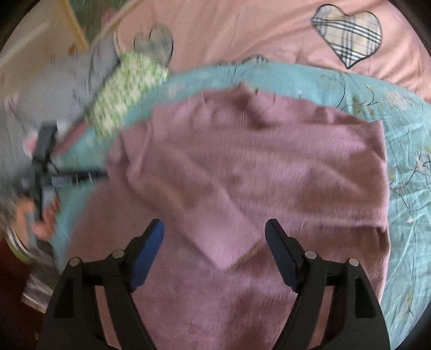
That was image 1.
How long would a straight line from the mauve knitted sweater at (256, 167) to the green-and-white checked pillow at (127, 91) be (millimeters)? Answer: 510
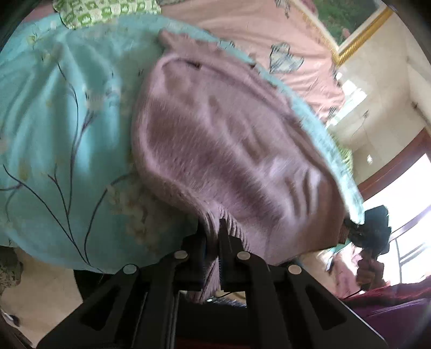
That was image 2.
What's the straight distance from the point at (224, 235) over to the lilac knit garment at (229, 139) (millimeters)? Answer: 123
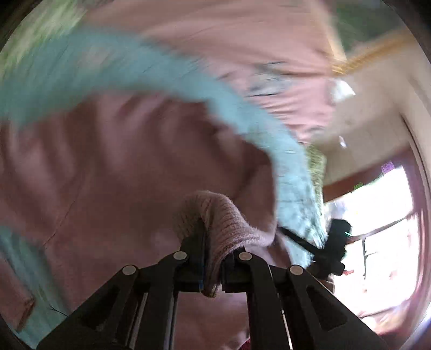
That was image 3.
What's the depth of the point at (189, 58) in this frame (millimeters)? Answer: 332
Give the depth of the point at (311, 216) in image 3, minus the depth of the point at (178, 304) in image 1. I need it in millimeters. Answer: 482
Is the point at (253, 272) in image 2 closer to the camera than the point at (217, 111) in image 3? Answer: yes
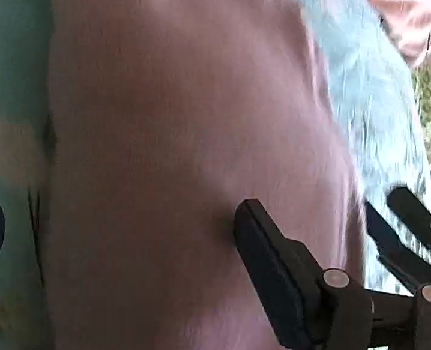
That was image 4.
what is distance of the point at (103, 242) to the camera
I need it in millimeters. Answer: 113
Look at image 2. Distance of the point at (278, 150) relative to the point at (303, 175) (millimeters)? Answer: 59
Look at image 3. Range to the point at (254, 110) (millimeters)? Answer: 506
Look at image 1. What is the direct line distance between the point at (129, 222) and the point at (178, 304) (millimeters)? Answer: 149
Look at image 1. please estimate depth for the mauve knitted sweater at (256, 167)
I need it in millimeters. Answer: 184
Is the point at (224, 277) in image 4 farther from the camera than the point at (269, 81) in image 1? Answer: no
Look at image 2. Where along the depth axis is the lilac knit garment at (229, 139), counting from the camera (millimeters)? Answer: 191
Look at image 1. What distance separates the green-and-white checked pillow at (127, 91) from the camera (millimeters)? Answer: 447
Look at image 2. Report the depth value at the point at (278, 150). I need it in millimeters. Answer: 234
